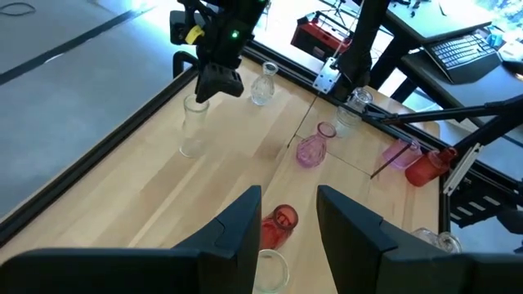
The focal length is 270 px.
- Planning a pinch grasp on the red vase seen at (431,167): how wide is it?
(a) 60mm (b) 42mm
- a
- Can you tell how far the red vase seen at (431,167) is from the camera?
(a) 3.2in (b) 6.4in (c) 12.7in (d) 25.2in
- d
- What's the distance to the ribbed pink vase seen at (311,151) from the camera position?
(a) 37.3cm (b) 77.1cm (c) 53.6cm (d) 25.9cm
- c
